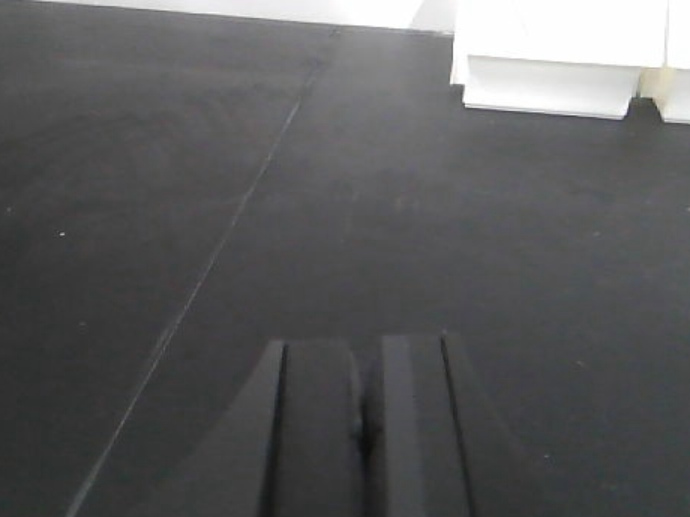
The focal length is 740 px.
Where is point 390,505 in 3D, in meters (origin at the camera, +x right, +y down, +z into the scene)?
(0.005, 0.025, 0.078)

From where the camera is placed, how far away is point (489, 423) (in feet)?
0.299

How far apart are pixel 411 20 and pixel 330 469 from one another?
2.465ft

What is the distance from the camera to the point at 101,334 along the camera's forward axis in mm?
361

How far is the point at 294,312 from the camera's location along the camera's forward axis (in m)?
0.377

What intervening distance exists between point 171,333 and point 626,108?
40.5cm

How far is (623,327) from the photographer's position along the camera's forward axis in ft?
1.219

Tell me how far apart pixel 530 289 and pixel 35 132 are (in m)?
0.374

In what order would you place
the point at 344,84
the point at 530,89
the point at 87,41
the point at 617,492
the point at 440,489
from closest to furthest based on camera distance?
the point at 440,489, the point at 617,492, the point at 530,89, the point at 344,84, the point at 87,41

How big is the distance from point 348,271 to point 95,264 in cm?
13.8

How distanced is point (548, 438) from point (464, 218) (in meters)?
0.175

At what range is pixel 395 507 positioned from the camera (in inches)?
3.07

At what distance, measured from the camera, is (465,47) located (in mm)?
557

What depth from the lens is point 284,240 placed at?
0.431 metres

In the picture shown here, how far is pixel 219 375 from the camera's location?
34.0cm

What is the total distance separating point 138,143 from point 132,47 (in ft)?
0.705

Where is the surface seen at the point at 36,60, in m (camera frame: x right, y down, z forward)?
(-0.278, -0.179, 0.668)

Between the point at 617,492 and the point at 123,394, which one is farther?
the point at 123,394

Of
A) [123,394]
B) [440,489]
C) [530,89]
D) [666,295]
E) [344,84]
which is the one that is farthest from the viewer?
[344,84]

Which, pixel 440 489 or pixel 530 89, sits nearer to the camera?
pixel 440 489

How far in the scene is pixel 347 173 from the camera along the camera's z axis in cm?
50.3

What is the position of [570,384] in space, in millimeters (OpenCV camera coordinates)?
(102, 57, 338)

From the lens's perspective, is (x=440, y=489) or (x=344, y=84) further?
(x=344, y=84)
